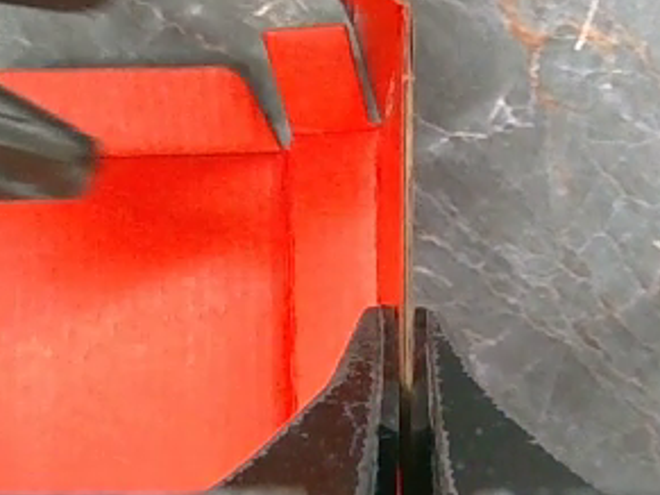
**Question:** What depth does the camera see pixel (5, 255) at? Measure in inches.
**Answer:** The camera is 8.5 inches from pixel (5, 255).

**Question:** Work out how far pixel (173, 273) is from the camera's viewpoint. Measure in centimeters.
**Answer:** 21.4 centimeters, roughly.

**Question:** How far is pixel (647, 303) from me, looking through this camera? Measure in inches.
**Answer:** About 8.4 inches from the camera.

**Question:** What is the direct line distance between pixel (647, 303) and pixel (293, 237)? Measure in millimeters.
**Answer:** Best guess: 88 millimeters.

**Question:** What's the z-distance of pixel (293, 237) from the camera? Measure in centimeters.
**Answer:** Close to 21.1 centimeters.

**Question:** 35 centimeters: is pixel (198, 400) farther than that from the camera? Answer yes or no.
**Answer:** no

